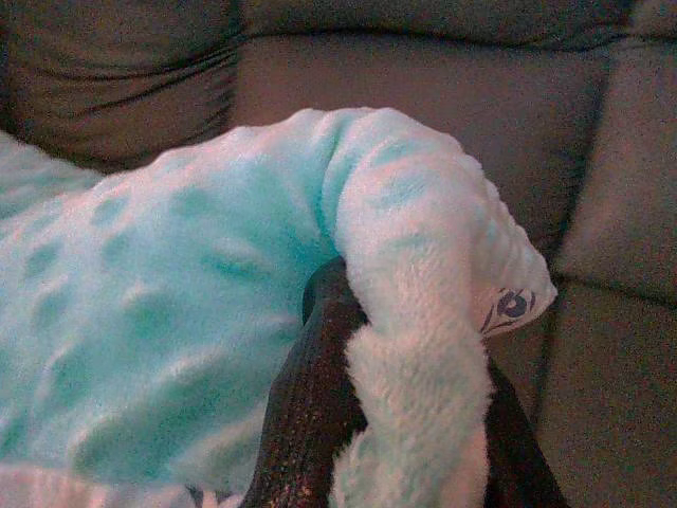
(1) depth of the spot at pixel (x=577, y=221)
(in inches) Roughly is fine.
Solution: Its depth is about 19 in.
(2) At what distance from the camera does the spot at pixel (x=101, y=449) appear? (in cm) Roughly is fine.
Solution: I'd say 9 cm.
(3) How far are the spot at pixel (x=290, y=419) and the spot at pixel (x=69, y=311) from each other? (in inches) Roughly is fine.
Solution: roughly 3 in
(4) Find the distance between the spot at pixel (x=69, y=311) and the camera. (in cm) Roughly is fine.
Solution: I'd say 10 cm.
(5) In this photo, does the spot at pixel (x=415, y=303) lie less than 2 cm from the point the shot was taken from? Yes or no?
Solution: no
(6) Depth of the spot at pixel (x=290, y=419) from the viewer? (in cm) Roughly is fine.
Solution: I'd say 6 cm.
